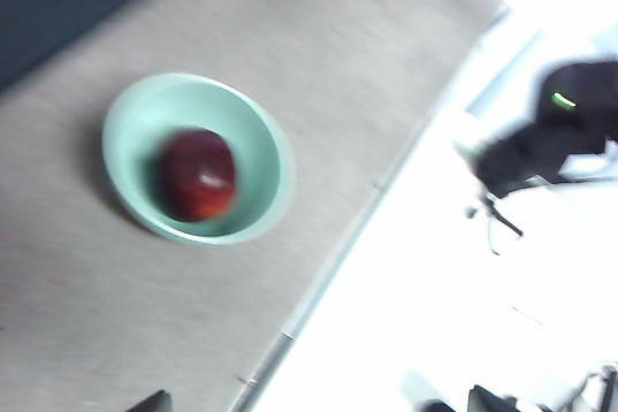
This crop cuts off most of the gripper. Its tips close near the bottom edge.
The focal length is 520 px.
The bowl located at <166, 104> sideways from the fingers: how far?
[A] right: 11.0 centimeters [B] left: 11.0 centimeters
[B] left: 11.0 centimeters
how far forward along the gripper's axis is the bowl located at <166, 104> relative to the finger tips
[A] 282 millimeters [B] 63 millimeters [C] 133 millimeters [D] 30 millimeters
[A] 282 millimeters
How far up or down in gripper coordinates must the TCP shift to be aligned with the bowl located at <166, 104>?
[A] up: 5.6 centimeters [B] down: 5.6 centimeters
[A] up: 5.6 centimeters
